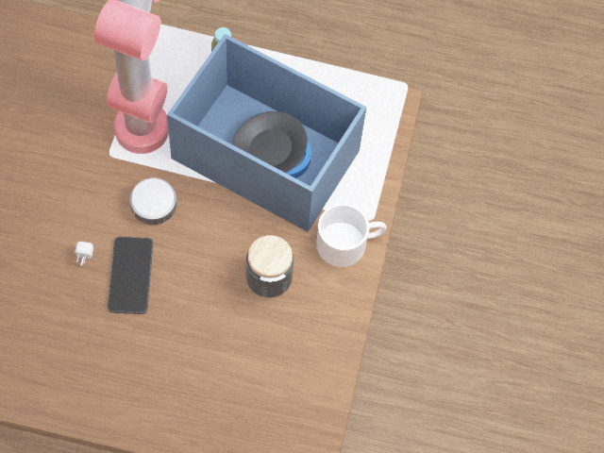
### Tell me how far into the scene the jar at <269, 266> sits, measured from the camera. Use metres. Answer in a sentence.
From the viewpoint of this photo, the jar at <269, 266> is 2.45 m away.

### What's the depth to the mug at <344, 234> (metres)? Answer in a sentence.
The z-distance from the camera to the mug at <344, 234> is 2.59 m.

### What is the true 3D distance from the can at <153, 201> to the jar at <269, 266> (metres)? Answer in a sentence.
From the can at <153, 201> to the jar at <269, 266> it is 0.27 m.

### In three-dimensional space, how far apart are the mug at <344, 234> and pixel <323, 48> (metres)? Answer in a sentence.
Pixel <323, 48> lies at a distance from the mug at <344, 234> of about 1.00 m.

